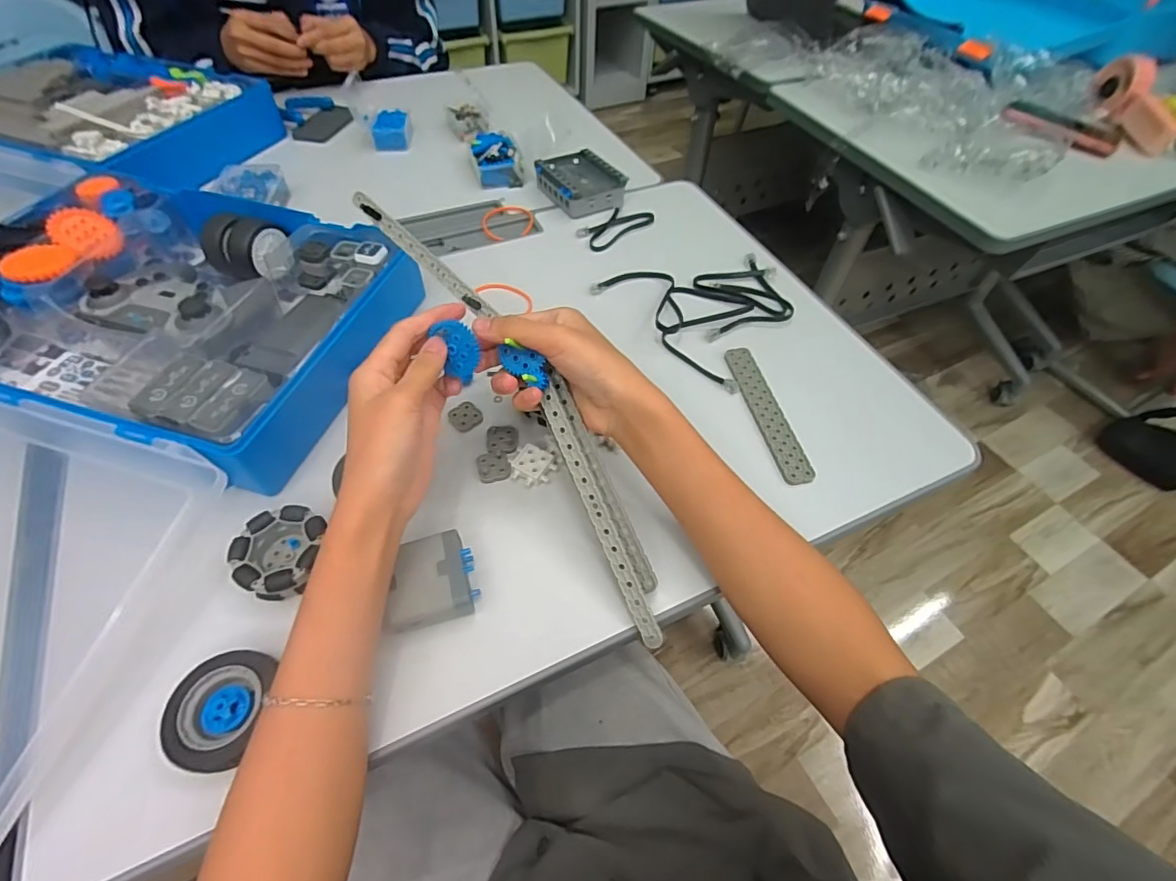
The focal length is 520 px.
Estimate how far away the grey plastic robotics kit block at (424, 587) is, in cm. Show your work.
Edges: (430, 535), (430, 626)
Physical size ≈ 6.1 cm
Size in the image = 626 − 535 = 91 px
Distance from the camera = focal length × physical size ÷ size in the image = 520 × 6.1 ÷ 91 = 34.9 cm
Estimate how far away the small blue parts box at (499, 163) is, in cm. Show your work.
Edges: (495, 132), (495, 188)
Physical size ≈ 7.4 cm
Size in the image = 188 − 132 = 56 px
Distance from the camera = focal length × physical size ÷ size in the image = 520 × 7.4 ÷ 56 = 68.7 cm
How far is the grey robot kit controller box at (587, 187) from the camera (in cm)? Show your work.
Edges: (543, 192), (623, 174)
Physical size ≈ 10.3 cm
Size in the image = √((623 − 543)² + (192 − 174)²) = 82 px
Distance from the camera = focal length × physical size ÷ size in the image = 520 × 10.3 ÷ 82 = 65.3 cm
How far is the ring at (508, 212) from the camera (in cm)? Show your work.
Edges: (481, 229), (535, 215)
Physical size ≈ 6.7 cm
Size in the image = √((535 − 481)² + (229 − 215)²) = 56 px
Distance from the camera = focal length × physical size ÷ size in the image = 520 × 6.7 ÷ 56 = 62.2 cm
